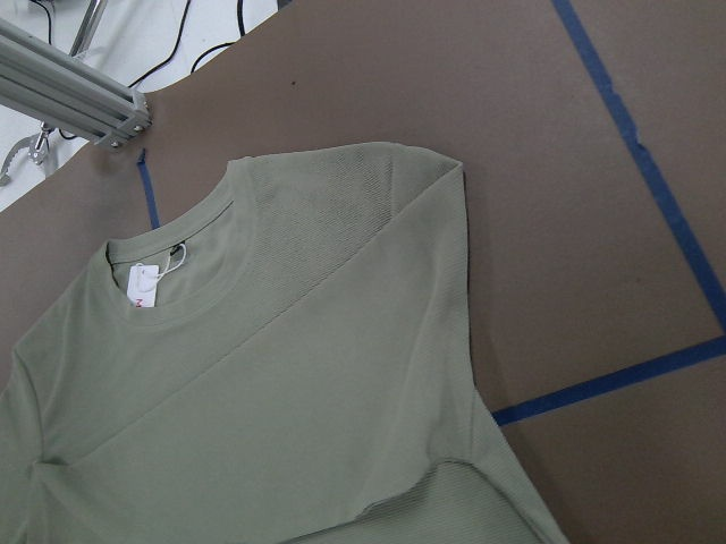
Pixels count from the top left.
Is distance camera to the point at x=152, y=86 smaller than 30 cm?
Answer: no
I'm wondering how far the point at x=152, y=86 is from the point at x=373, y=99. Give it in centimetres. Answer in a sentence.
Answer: I get 42.0 cm.
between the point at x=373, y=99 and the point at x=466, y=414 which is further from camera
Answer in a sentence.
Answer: My answer is the point at x=373, y=99.
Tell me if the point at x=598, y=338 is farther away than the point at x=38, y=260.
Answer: no
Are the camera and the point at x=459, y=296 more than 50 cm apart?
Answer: no
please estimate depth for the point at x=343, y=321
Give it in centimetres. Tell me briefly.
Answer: 40.9 cm.
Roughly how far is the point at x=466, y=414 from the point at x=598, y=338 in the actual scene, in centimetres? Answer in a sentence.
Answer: I'd say 9.9 cm.
